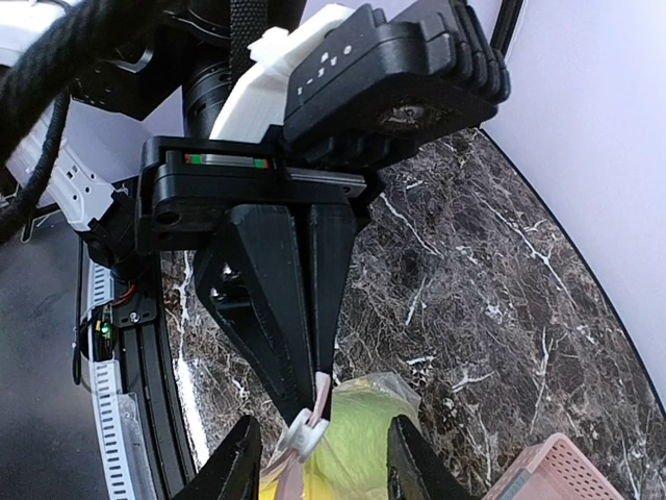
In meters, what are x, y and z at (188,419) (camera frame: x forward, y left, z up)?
(0.391, 0.168, -0.210)

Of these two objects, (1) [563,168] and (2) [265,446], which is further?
(1) [563,168]

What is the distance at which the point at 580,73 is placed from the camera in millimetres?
462

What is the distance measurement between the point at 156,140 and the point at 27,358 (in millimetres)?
544

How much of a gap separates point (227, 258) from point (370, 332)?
14.86 inches

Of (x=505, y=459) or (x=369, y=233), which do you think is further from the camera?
(x=369, y=233)

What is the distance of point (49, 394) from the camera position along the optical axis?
1.252 ft

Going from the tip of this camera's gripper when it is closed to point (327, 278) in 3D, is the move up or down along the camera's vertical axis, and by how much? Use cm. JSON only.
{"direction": "up", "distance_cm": 4.2}

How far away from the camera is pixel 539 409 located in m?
0.403

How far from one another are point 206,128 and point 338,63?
0.300 feet

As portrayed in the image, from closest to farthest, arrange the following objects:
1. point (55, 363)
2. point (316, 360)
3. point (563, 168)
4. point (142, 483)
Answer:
point (316, 360), point (142, 483), point (55, 363), point (563, 168)

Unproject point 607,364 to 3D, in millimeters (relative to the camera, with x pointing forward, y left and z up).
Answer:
(433, -463, -184)

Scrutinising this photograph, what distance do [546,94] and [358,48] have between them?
701mm

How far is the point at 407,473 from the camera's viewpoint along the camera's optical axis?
0.070 m

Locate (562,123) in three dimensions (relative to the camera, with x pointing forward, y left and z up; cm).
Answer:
(53.9, -45.1, 24.0)

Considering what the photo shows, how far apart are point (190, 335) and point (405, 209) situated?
392 millimetres

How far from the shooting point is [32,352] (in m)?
0.411

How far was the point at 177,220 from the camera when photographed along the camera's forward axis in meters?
0.110

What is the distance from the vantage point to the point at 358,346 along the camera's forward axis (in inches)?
17.99

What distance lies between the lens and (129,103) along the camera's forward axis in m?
0.167

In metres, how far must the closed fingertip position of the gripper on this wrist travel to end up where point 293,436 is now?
0.017

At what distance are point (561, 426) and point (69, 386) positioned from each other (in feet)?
2.303

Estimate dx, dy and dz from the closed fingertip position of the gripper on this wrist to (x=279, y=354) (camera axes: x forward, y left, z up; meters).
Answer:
(0.020, 0.015, 0.018)

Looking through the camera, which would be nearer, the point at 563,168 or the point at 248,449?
the point at 248,449

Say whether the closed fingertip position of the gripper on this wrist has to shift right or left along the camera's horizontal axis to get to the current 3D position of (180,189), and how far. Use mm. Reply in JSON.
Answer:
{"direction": "left", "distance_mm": 43}

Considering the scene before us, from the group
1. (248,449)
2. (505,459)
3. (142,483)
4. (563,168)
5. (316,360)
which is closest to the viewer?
(248,449)

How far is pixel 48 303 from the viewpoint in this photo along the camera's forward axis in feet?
1.505
